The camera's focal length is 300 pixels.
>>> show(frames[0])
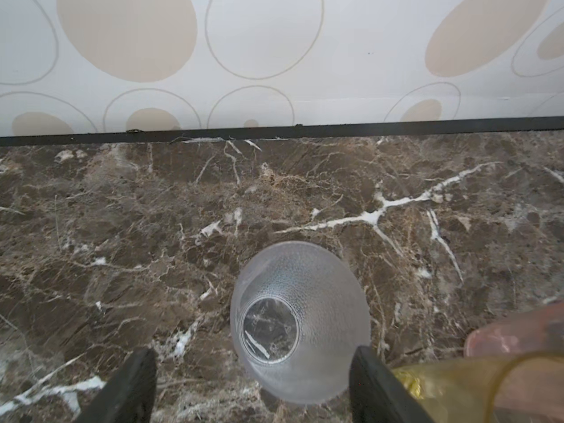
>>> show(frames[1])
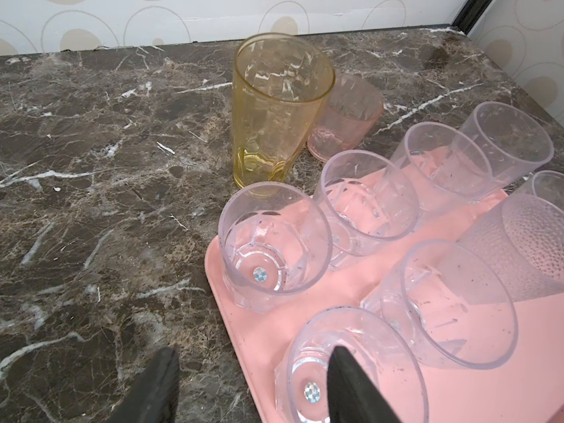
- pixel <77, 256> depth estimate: 26.3 cm
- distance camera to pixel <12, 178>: 28.1 cm
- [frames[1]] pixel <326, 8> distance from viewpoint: 54.0 cm
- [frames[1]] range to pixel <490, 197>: 41.4 cm
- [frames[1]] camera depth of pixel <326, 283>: 30.6 cm
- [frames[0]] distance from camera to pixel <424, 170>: 35.4 cm
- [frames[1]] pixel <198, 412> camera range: 23.4 cm
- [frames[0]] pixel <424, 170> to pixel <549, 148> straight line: 18.6 cm
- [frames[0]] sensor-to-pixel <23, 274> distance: 22.5 cm
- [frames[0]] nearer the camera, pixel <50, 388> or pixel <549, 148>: pixel <50, 388>
